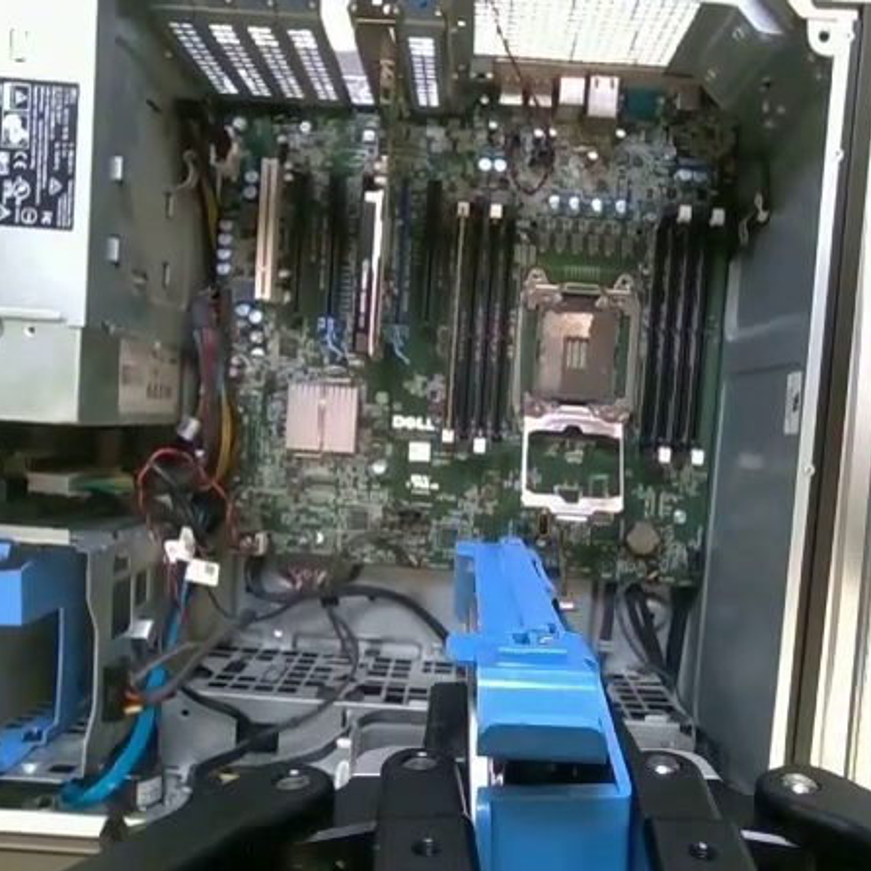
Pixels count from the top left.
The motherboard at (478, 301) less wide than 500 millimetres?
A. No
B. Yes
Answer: B
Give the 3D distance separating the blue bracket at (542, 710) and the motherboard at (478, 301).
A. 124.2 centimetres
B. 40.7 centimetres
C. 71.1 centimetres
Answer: B
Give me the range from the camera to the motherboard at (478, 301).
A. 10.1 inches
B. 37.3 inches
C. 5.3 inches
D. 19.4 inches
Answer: D
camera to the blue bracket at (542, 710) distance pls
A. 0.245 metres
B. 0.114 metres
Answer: B
